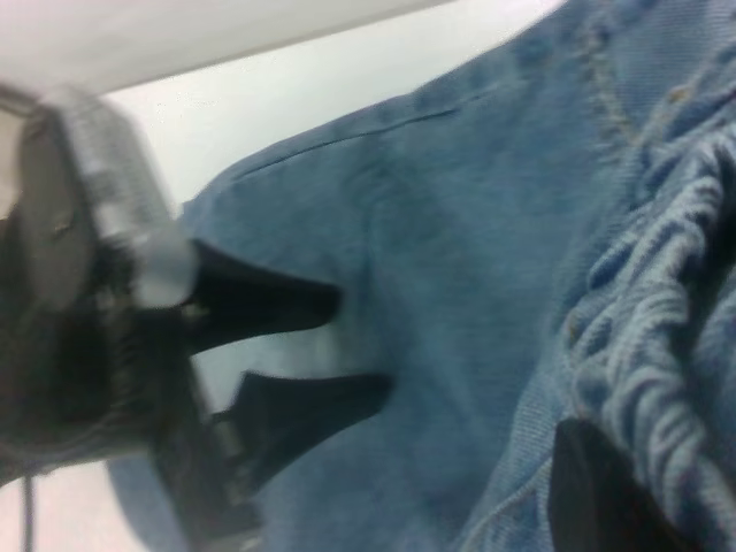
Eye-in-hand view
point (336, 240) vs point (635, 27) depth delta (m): 0.092
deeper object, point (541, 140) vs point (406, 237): point (406, 237)
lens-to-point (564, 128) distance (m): 0.244
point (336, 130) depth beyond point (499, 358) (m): 0.066
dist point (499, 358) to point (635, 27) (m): 0.119
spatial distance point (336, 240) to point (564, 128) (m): 0.116
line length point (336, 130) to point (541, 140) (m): 0.105
